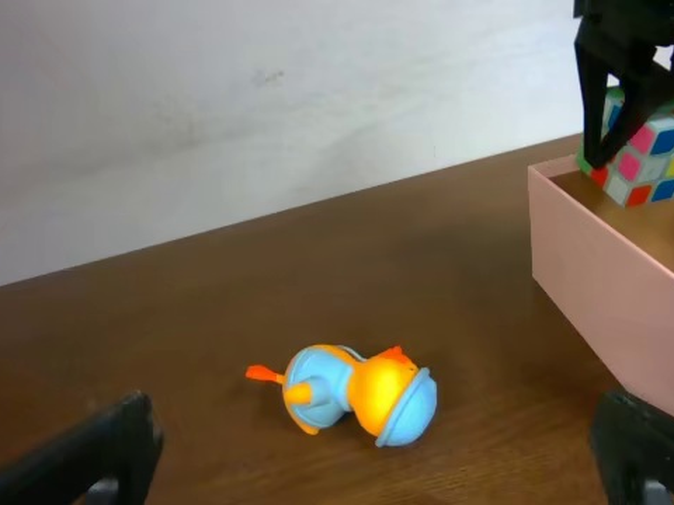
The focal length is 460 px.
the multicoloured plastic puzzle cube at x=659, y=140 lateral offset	Right: 162 millimetres.
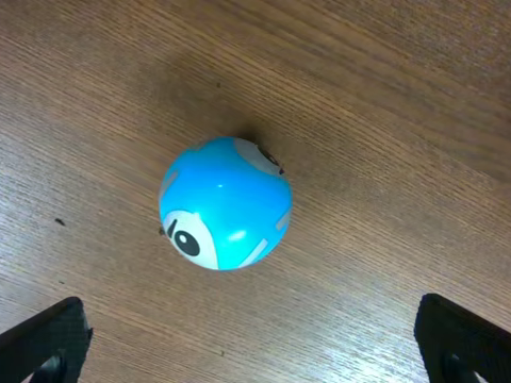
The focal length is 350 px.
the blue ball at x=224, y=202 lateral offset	Left: 12 millimetres.
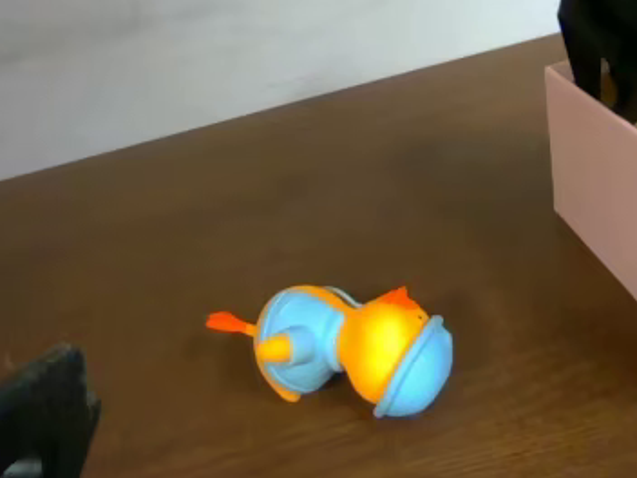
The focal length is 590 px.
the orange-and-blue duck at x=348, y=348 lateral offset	Left: 14 millimetres.
